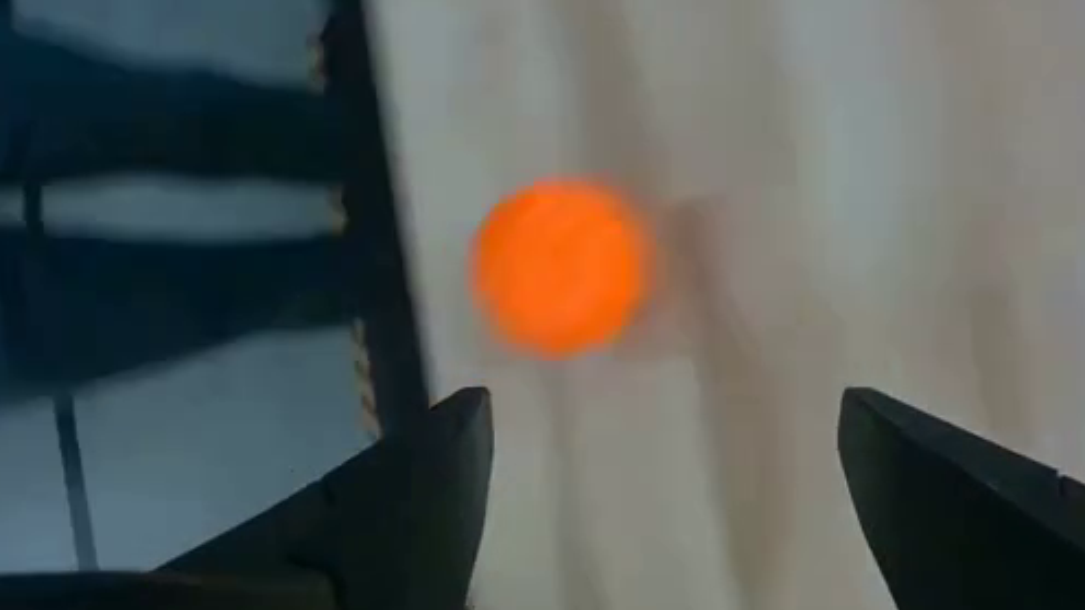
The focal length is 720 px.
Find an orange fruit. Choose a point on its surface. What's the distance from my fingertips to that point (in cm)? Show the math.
Where the fingertips would meet: pixel (687, 418), depth ≈ 10.9 cm
Orange fruit: pixel (561, 259), depth ≈ 19.4 cm
Ahead = object depth - fingertip depth = 19.4 - 10.9 = 8.5 cm
Right of the fingertips ≈ -2.6 cm
Down from the fingertips ≈ -2.9 cm
Total distance = √(ahead² + right² + down²) = √(8.5² + (-2.6)² + (-2.9)²) = 9.3 cm
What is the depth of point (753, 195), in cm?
20.7
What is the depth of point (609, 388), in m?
0.227
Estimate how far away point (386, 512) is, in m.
0.067
